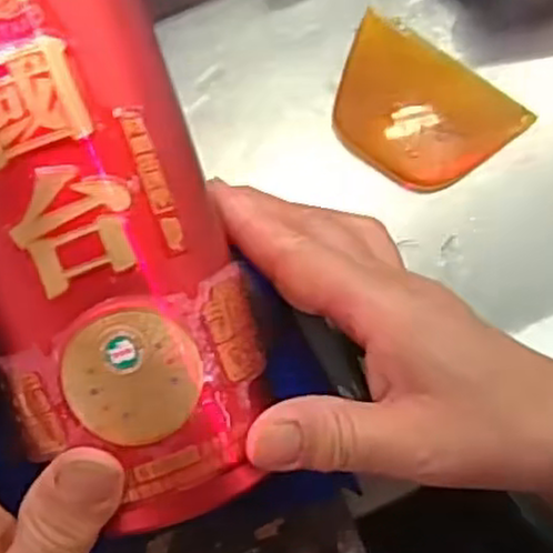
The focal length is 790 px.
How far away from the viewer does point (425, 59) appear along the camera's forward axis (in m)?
0.374

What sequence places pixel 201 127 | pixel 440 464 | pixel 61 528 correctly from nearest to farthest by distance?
1. pixel 61 528
2. pixel 440 464
3. pixel 201 127

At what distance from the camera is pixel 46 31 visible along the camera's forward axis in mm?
220

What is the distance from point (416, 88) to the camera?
0.371 m

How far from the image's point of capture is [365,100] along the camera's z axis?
0.367 metres

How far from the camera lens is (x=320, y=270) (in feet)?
0.835

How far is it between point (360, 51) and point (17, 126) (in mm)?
197

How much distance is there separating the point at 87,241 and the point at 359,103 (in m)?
0.183

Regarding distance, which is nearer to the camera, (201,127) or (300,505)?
(300,505)

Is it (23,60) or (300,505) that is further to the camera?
(300,505)

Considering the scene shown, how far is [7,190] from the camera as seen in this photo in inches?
8.60

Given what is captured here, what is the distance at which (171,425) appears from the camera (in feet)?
0.736

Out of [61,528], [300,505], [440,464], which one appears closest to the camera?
[61,528]

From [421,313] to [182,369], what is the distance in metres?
0.075

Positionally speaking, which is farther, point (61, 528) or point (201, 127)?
point (201, 127)

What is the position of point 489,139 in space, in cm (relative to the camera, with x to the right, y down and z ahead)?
(9.3, -5.8, 36.9)

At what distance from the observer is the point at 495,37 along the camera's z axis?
0.399 meters

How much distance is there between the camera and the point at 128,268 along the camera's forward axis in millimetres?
222

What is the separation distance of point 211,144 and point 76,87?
0.142 metres

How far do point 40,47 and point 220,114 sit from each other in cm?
15.5

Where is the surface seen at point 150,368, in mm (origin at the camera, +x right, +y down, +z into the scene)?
(-36, 26, 222)

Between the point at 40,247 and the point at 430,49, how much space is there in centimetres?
22.4

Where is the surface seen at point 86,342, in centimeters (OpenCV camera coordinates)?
(-5.3, 1.9, 21.9)
